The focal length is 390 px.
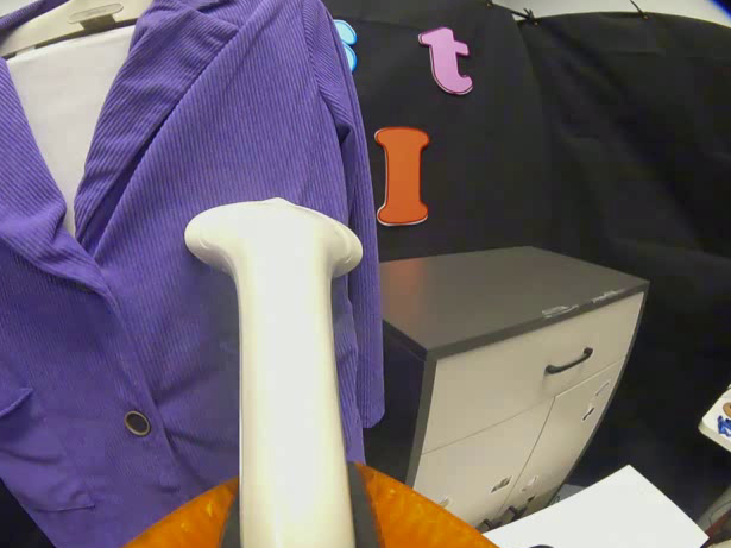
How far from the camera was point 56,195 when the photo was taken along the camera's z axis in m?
0.226

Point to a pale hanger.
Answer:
(92, 1)

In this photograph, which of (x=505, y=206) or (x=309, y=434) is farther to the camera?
(x=505, y=206)

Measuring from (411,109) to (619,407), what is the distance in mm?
1516

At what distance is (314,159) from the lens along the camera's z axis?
313 mm

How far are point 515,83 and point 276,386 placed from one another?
5.704 ft

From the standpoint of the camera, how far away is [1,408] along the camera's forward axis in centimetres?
20.1

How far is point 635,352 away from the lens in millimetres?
1240

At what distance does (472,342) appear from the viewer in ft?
1.375

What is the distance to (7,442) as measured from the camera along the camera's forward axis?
19.5cm

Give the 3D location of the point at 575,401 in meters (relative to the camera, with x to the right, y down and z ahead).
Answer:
(0.408, 0.254, 0.623)

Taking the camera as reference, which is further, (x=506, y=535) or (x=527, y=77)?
(x=527, y=77)

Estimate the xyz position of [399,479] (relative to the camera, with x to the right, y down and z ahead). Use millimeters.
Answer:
(58, 319, 464)

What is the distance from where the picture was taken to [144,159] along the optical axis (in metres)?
0.247

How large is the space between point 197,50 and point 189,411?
1.163 ft

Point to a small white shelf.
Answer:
[723,416]

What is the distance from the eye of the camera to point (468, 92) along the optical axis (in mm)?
1291

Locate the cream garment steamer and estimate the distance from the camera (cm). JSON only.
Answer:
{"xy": [289, 401], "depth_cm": 11.7}

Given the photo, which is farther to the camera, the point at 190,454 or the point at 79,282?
the point at 190,454

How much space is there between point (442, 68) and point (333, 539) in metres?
1.530

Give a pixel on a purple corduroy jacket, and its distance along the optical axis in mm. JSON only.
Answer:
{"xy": [152, 268], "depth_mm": 256}

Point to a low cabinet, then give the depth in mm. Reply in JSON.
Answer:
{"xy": [521, 376], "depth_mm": 495}

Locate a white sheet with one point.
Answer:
(604, 536)
